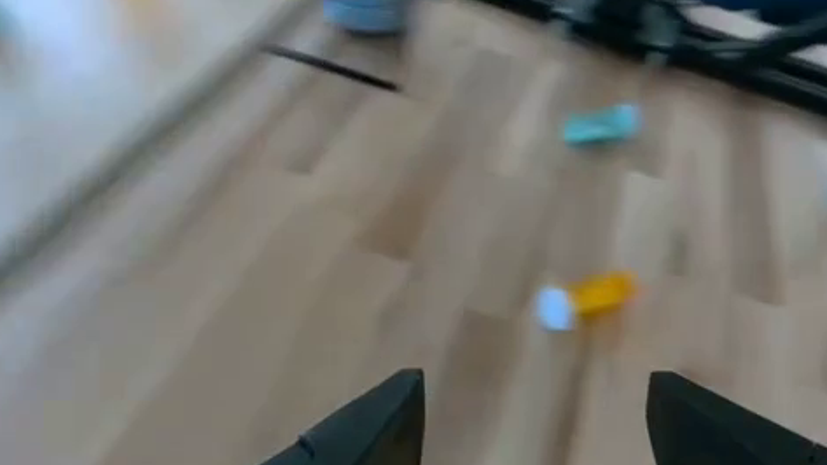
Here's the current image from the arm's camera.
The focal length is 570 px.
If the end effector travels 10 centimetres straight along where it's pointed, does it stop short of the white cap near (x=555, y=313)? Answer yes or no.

Yes

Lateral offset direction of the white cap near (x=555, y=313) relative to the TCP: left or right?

Right

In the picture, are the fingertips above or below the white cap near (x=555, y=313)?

Below

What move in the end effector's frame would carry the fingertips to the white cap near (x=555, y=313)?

2.7 centimetres to the right, 7.5 centimetres down, 23.6 centimetres forward

